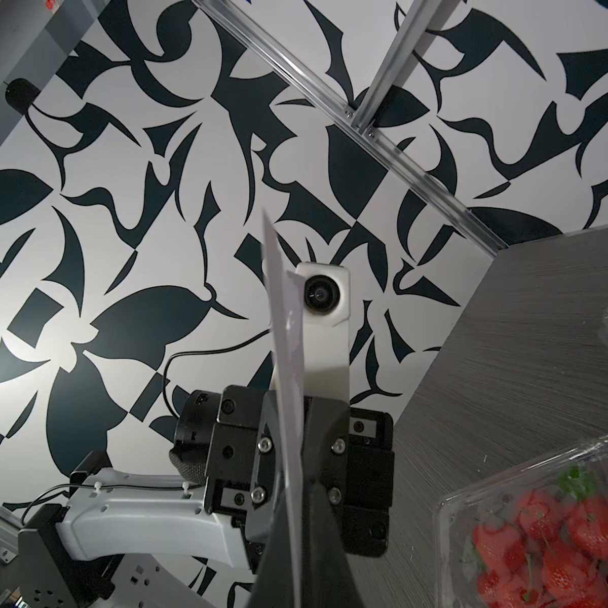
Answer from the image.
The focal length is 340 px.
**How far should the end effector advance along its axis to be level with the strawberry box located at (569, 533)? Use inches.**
around 4.4 in

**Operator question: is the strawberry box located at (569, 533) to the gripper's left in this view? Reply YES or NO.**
NO

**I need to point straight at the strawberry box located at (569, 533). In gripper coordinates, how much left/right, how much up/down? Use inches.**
right by 8.4 in, down by 7.5 in

